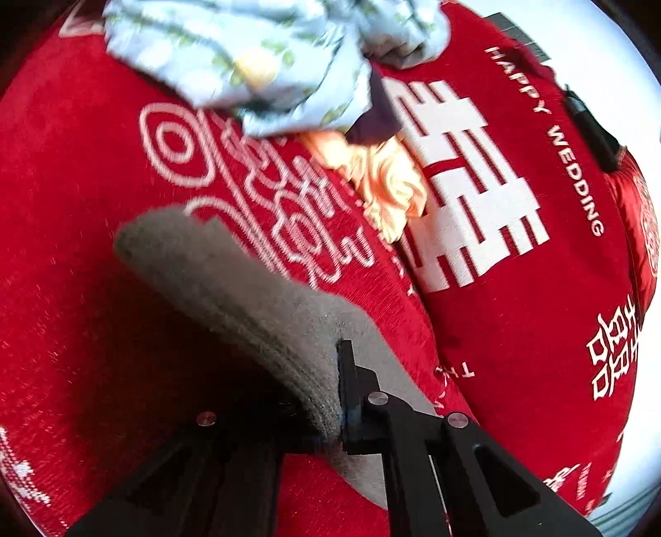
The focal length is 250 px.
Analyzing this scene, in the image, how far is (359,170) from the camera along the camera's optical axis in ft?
1.093

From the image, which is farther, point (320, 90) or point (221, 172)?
point (320, 90)

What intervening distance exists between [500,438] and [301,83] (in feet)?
2.215

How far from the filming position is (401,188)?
1.100 feet

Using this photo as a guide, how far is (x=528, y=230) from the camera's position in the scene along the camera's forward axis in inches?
13.37

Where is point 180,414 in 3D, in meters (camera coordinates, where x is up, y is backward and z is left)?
(-0.051, -0.076, 0.059)

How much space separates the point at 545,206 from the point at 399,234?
301 millimetres

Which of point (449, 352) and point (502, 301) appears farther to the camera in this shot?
point (449, 352)

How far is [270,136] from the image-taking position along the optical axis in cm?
19.3

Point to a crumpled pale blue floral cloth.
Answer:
(256, 54)

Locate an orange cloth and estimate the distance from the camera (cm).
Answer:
[384,182], 33.1 cm

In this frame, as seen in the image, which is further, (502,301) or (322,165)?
(502,301)

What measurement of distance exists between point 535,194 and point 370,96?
340mm

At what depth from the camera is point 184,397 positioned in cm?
8.2

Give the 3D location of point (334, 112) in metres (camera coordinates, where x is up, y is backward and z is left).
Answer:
(0.141, -0.179, -0.002)

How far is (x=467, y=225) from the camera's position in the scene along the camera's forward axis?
1.099 ft

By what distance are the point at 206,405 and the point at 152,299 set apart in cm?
4.8

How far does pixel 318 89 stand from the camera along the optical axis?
0.159m

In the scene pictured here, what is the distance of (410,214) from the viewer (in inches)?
14.54
